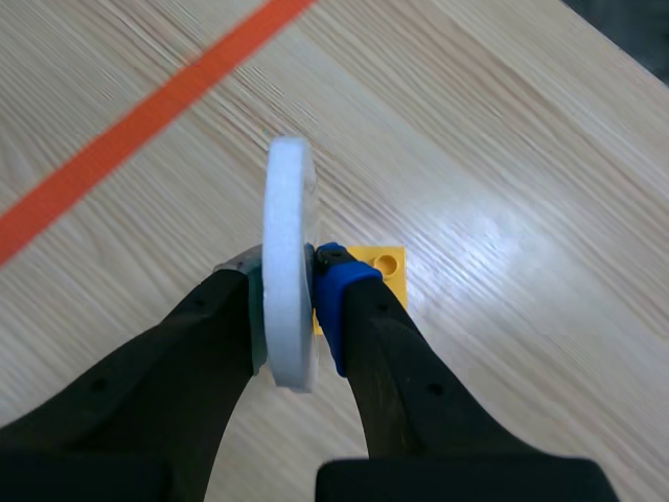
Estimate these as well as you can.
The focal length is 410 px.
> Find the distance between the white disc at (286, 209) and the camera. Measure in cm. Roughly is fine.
9 centimeters
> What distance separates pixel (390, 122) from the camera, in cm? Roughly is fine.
25 centimeters
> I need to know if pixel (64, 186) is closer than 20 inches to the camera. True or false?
True
